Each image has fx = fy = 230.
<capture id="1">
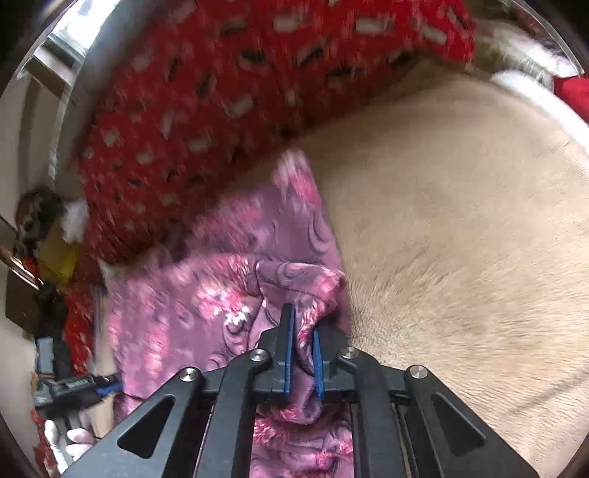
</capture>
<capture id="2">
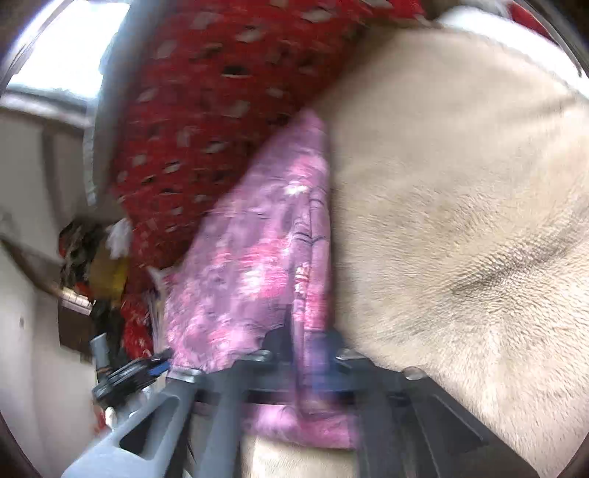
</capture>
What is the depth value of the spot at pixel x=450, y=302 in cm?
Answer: 8.8
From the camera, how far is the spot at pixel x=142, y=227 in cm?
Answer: 52.1
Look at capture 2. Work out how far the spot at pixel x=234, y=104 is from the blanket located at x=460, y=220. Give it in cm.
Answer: 34.1
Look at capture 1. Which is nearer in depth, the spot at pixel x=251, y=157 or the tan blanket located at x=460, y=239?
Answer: tan blanket located at x=460, y=239
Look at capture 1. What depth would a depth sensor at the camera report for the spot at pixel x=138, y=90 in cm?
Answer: 19.3
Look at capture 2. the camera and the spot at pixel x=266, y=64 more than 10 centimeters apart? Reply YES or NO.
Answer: YES.
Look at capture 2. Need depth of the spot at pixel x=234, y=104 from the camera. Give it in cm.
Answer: 28.8
